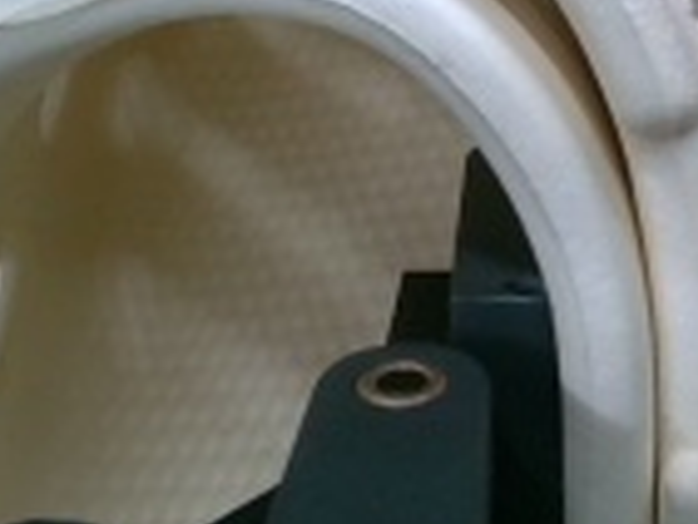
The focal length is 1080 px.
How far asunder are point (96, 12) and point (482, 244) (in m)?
0.033

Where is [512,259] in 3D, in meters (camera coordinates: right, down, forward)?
(0.013, 0.000, 0.082)

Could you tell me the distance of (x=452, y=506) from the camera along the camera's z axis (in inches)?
2.48

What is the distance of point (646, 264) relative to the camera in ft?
0.243

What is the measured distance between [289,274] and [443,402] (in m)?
0.099

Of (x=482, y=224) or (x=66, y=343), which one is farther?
(x=66, y=343)

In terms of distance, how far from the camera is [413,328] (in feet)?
0.296

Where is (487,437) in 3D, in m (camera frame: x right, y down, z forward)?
(0.009, 0.011, 0.069)

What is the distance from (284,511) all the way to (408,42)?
0.032 m

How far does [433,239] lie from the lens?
163 mm

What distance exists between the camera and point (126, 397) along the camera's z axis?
17.0 centimetres

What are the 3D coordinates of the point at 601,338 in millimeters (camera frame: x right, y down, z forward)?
(18, 5, 74)

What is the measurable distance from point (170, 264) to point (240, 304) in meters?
0.013

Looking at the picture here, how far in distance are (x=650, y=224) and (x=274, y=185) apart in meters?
0.106

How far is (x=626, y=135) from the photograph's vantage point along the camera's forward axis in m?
0.073

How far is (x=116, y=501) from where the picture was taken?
162 mm

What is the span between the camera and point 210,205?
0.574 ft

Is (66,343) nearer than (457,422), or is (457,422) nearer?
(457,422)

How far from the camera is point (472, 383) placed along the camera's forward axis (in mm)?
74
